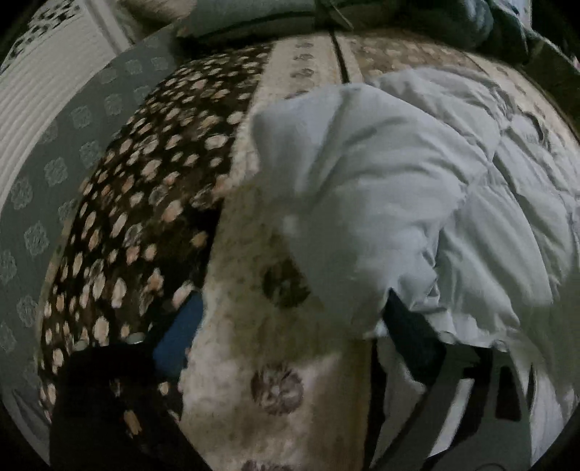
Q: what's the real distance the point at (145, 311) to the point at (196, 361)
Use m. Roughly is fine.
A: About 0.10 meters.
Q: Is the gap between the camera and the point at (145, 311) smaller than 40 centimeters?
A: yes
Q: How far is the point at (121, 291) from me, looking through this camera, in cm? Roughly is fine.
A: Maybe 23 centimeters.
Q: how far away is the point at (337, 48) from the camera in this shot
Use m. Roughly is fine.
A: Close to 0.41 meters.
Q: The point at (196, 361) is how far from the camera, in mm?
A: Somewhere near 175 millimeters.
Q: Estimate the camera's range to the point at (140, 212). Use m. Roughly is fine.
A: 0.29 meters or so.
